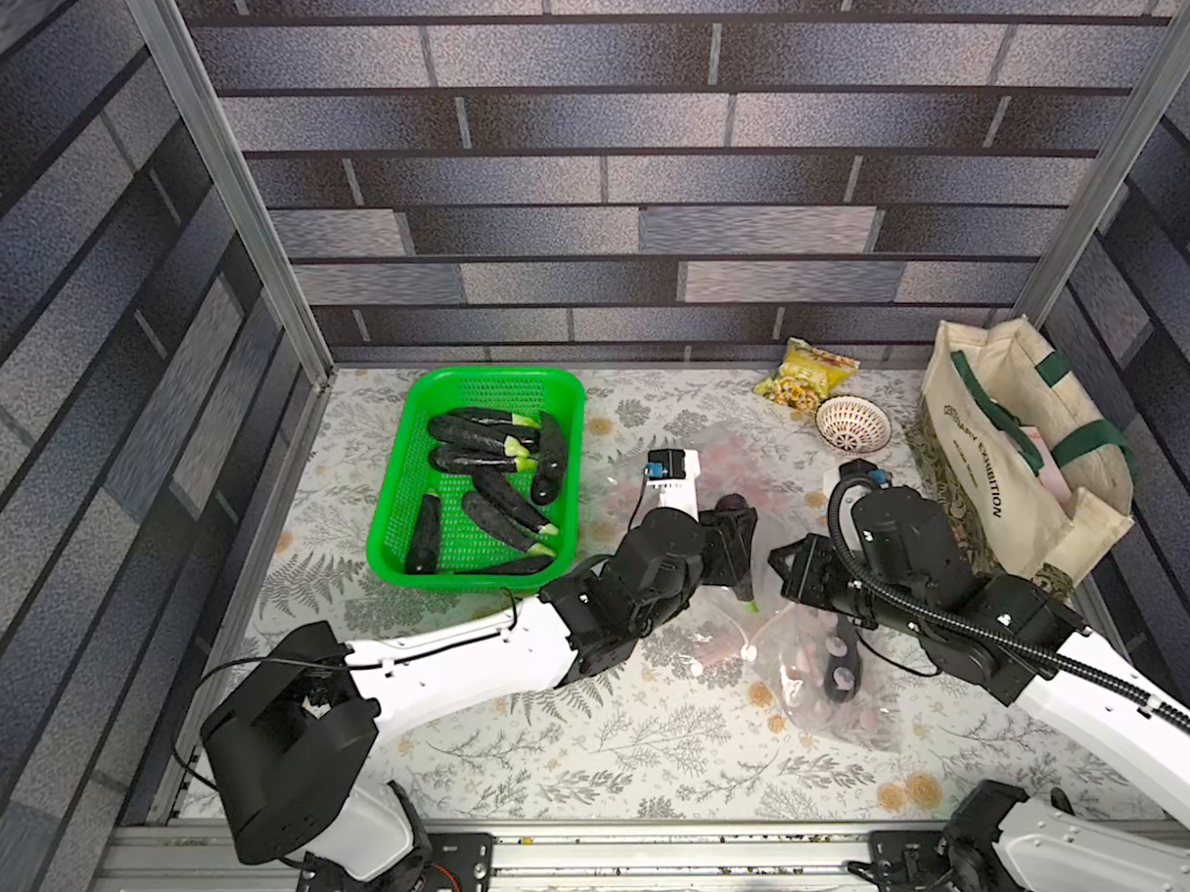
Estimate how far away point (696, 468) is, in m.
0.72
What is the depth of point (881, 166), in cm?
100.1
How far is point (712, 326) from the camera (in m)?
1.22
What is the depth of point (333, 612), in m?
0.95
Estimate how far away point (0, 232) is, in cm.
62.3
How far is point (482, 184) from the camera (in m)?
1.01
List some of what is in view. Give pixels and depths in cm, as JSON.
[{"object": "eggplant middle with stem", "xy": [844, 668], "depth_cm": 84.2}, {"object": "clear pink-dotted zip-top bag", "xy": [824, 670], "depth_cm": 84.9}, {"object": "long eggplant lower stem", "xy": [446, 457], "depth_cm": 105.8}, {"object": "small patterned bowl", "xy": [850, 422], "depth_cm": 113.3}, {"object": "long eggplant", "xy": [497, 483], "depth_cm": 103.7}, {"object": "beige tote bag green handles", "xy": [1048, 479], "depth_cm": 90.2}]
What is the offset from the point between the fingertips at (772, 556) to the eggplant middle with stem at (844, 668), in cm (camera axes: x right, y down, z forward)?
10.3, 14.9, 8.7
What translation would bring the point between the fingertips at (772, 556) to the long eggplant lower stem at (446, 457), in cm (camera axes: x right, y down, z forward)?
-42.3, -9.5, 30.2
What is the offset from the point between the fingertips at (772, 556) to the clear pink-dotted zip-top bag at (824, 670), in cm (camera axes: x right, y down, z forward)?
8.1, 15.3, 9.3
